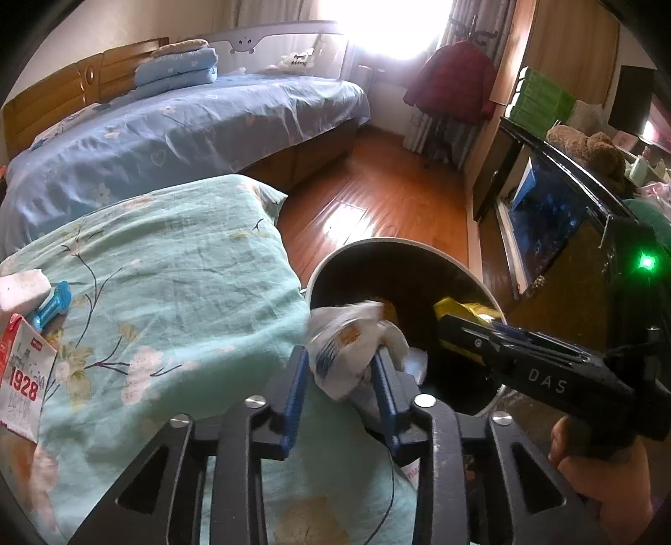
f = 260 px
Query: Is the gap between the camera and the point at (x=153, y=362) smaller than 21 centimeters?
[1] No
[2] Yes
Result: [2]
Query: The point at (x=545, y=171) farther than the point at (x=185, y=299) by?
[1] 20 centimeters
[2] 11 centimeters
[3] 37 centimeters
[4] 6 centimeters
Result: [3]
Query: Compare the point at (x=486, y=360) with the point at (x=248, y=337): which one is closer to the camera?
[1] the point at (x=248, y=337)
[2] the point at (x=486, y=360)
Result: [2]
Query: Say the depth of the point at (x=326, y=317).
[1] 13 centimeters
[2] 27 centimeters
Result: [1]
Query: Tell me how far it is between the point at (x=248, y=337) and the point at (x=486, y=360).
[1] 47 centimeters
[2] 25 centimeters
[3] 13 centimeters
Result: [3]
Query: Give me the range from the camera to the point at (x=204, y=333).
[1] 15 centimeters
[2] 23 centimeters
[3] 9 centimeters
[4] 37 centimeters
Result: [1]
